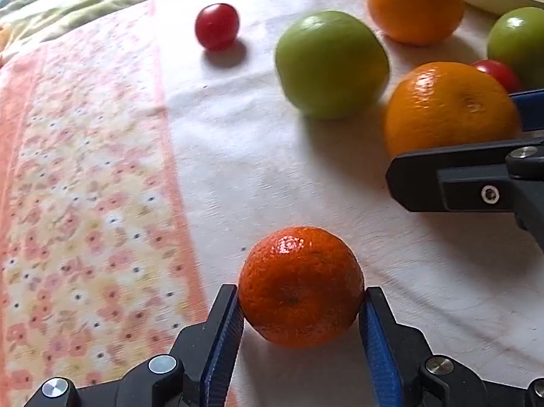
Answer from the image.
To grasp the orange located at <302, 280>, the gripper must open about 3.9 cm.
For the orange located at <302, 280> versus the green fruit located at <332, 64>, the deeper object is the green fruit.
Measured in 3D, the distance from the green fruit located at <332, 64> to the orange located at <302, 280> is 9.2 cm.
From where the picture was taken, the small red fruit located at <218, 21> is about 20.6 cm away.
